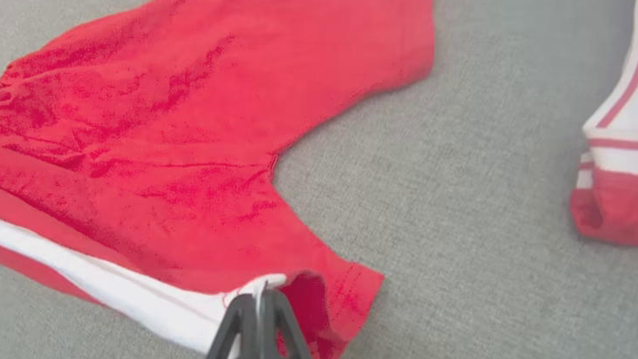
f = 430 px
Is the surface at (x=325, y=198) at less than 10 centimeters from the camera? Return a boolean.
False
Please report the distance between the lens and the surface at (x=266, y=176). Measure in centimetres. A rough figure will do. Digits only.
24
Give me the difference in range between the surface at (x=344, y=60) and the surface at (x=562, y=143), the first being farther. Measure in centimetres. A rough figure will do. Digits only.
4
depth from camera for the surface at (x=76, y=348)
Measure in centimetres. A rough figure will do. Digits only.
23
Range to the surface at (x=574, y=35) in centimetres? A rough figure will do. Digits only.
25
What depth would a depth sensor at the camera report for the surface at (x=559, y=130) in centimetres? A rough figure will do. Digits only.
23
